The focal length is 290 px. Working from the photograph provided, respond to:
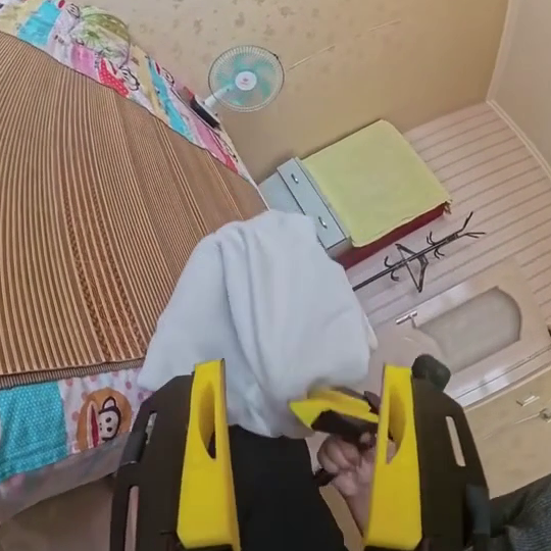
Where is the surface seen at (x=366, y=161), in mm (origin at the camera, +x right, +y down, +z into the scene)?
(901, -1235, 2899)

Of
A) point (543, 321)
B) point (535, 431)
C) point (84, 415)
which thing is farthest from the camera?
point (543, 321)

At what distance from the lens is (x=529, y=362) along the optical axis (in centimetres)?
234.6

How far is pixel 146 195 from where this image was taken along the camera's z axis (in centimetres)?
66.4

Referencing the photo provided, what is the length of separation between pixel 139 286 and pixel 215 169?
0.958 meters

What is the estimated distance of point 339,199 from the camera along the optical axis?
114.00 inches

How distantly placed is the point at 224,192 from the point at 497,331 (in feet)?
10.146

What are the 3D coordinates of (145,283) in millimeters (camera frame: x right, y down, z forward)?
(-226, 3, 485)

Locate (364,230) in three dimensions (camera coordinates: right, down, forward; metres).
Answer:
(0.851, -0.471, 2.775)

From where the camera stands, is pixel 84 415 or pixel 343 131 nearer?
pixel 84 415

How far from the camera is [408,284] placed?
2.956 m

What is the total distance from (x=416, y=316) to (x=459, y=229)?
44.63 inches

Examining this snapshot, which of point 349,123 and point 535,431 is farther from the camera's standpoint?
point 349,123

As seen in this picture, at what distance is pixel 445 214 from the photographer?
9.591ft

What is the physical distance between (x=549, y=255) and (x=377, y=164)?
226.8cm

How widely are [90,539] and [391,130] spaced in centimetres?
383.9

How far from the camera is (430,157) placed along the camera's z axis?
309.5 cm

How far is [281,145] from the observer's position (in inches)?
110.88

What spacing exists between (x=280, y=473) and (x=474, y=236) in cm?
335.4

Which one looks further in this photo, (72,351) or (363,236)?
(363,236)

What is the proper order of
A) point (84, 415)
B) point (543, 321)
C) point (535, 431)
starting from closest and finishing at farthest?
1. point (84, 415)
2. point (535, 431)
3. point (543, 321)

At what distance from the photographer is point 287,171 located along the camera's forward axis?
3.004m

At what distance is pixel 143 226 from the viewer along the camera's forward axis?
0.586 meters
